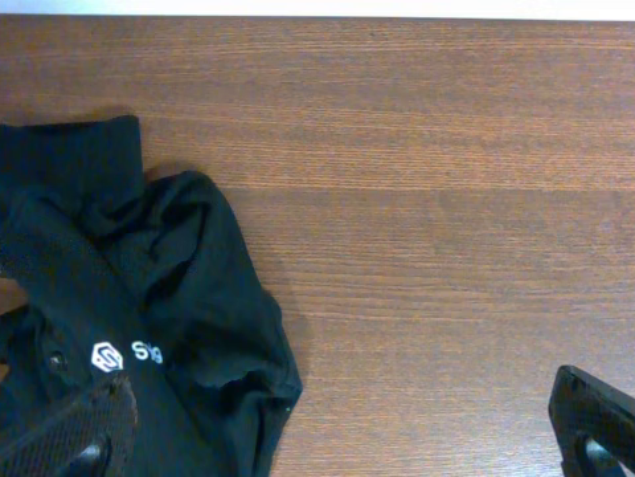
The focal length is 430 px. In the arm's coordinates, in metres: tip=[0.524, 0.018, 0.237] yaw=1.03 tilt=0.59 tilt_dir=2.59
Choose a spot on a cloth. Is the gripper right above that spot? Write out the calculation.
Cloth: pixel (121, 249)
Spot straight below the gripper: (341, 322)
Error right in the image ~ -0.147 m
Error up in the image ~ 0.049 m
Image right, in the arm's axes = (cos(yaw), sin(yaw)) = (cos(1.03), sin(1.03)) = (0.515, 0.857)
Image up, in the arm's axes = (-sin(yaw), cos(yaw)) = (-0.857, 0.515)
Move = error right * image right + error up * image up = -0.147 * (0.515, 0.857) + 0.049 * (-0.857, 0.515) = (-0.118, -0.101) m
Target = tip + move = (0.524, 0.018) + (-0.118, -0.101) = (0.406, -0.083) m
Length of the move = sqrt((-0.118)**2 + (-0.101)**2) = 0.155 m
Lined up (within 0.02 m)? 0.155 >= 0.02, so no
